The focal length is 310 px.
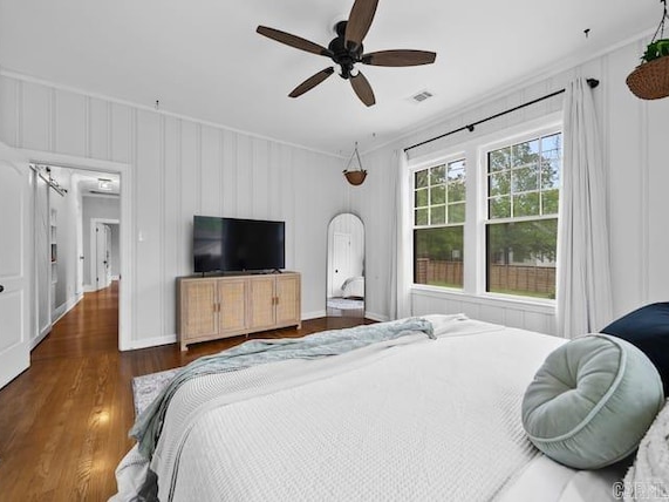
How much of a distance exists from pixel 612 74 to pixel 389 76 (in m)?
1.86

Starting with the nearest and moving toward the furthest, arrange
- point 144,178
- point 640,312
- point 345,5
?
point 640,312 → point 345,5 → point 144,178

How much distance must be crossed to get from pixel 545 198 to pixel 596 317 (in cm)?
118

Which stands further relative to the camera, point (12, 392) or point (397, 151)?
point (397, 151)

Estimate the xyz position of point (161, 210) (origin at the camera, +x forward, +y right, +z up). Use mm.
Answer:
(3850, -2133, 497)

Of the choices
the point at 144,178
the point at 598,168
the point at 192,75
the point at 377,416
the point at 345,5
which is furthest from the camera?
the point at 144,178

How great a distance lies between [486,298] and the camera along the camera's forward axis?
3402mm

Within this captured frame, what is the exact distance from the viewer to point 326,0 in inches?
83.1

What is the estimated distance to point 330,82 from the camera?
10.2 ft

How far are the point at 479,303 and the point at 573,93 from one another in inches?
86.3

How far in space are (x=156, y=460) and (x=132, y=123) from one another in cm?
374

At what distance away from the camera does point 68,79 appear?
3.14 m

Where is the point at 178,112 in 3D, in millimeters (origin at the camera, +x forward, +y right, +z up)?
(3827, -1908, 1703)

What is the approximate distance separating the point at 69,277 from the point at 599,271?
8473 mm

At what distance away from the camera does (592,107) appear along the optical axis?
2586 mm

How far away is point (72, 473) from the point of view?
1.66 m

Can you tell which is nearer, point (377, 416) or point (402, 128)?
point (377, 416)

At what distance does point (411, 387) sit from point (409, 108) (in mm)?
3406

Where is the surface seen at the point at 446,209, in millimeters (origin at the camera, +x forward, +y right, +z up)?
(3979, 1473, 542)

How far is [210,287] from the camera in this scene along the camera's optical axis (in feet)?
12.4

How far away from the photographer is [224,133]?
14.0ft

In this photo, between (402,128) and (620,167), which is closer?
(620,167)

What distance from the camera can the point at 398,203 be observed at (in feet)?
14.4
